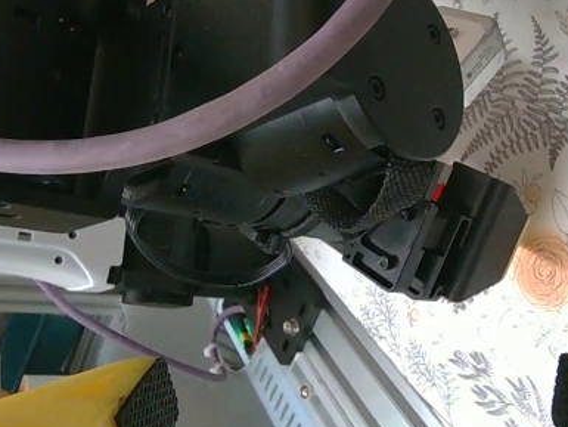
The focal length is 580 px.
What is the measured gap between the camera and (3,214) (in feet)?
0.55

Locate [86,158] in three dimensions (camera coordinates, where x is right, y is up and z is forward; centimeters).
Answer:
(-4.3, 1.2, 13.1)

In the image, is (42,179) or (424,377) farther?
(424,377)

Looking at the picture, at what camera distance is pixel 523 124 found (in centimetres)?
31.9

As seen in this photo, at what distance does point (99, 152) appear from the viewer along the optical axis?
130mm

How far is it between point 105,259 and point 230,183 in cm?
25.1

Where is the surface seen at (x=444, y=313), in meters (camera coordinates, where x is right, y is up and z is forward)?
(0.099, -0.062, 0.352)

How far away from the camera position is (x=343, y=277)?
1.451 ft

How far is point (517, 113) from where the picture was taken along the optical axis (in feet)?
1.06

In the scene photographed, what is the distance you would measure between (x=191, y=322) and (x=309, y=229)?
437 mm

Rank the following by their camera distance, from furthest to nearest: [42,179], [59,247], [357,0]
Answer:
[59,247]
[42,179]
[357,0]

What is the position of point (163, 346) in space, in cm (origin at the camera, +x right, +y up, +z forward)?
(-13.6, -15.1, 70.0)

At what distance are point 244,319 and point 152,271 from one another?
15.8 centimetres

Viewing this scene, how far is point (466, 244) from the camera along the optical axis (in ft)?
0.83

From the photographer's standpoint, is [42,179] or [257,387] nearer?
[42,179]

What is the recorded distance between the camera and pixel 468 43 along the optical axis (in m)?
0.24

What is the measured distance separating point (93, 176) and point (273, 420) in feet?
1.23

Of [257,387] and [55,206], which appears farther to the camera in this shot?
[257,387]

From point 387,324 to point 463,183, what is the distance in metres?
0.17

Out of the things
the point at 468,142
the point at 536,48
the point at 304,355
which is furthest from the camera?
the point at 304,355

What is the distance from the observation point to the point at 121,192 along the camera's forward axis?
17.6 centimetres

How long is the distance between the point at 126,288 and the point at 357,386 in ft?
0.59

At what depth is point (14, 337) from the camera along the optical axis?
103.9 cm
